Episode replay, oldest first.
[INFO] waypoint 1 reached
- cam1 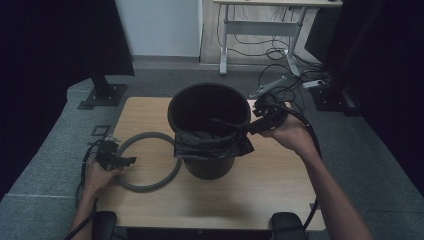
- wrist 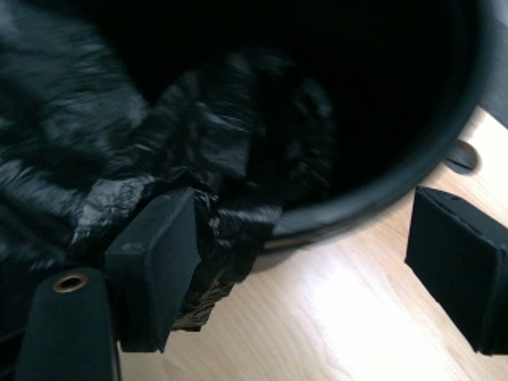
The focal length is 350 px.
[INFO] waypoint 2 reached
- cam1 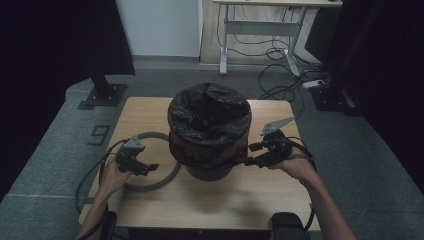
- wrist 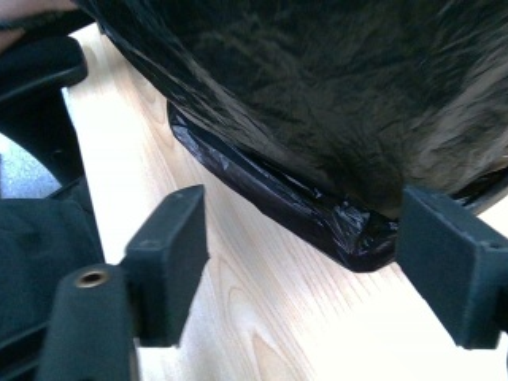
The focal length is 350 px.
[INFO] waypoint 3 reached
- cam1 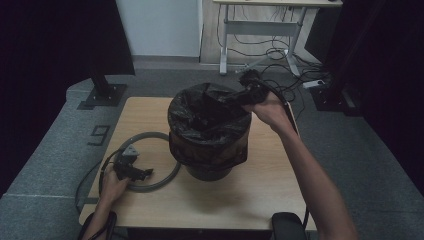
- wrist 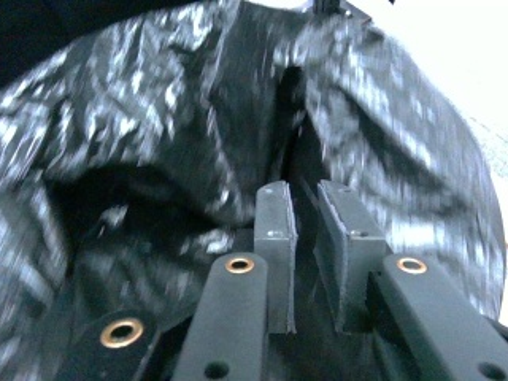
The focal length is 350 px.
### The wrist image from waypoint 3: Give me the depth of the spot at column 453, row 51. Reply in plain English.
The spot at column 453, row 51 lies at roughly 1410 mm from the camera.

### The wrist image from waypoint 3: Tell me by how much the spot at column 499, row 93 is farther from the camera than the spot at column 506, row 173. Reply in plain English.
The camera's distance to the spot at column 499, row 93 is greater than its distance to the spot at column 506, row 173 by 171 mm.

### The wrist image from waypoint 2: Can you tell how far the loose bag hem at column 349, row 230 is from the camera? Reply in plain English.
The loose bag hem at column 349, row 230 is at a depth of 168 mm.

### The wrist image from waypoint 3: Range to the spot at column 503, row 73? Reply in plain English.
The depth of the spot at column 503, row 73 is 1328 mm.

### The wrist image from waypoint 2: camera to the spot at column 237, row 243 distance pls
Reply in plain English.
In camera coordinates, the spot at column 237, row 243 has a depth of 307 mm.

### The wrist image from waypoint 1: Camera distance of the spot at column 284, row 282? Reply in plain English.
From where the picture was taken, the spot at column 284, row 282 is about 365 mm away.

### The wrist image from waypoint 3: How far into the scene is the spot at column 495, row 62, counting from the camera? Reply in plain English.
The depth of the spot at column 495, row 62 is 1359 mm.

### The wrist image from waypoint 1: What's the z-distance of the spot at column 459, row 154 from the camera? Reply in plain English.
Judging by eye, the spot at column 459, row 154 is 432 mm from the camera.

